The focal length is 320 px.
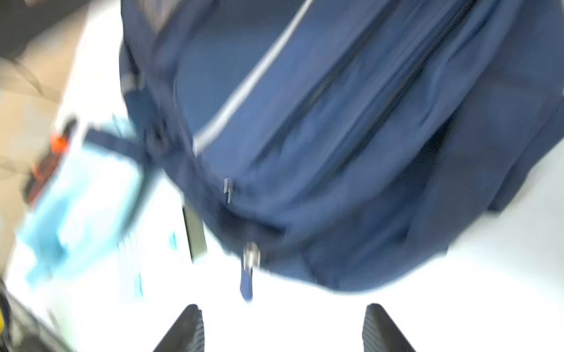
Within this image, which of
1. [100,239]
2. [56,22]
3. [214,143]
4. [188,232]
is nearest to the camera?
[56,22]

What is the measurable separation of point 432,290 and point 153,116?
289 millimetres

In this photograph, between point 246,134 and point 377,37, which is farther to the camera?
point 246,134

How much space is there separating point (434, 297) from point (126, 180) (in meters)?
0.32

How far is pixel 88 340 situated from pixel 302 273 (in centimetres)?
33.2

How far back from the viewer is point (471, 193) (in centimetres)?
18.8

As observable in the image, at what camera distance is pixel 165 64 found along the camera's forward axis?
0.951 ft

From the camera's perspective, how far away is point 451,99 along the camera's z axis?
17.6cm

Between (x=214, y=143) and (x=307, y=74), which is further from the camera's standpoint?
(x=214, y=143)

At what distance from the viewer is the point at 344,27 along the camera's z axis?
0.18 meters

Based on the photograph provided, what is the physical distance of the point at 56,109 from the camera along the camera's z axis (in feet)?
2.13

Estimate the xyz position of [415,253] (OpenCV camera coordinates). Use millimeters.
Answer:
(78, 41, 195)

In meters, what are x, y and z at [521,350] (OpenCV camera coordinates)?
(0.126, 0.085, 0.184)

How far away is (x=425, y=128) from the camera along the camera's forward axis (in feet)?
0.59

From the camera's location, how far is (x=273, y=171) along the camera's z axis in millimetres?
211

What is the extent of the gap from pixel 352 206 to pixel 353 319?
0.08 m

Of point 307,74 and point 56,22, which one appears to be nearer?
point 56,22

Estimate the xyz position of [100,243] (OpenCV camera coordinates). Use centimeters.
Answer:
(-22.4, 7.6, 40.3)

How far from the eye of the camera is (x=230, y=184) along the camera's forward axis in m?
0.23

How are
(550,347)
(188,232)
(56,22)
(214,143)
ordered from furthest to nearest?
(188,232)
(214,143)
(550,347)
(56,22)

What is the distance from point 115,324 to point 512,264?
380mm

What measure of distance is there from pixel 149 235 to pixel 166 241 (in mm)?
30

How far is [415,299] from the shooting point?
213mm
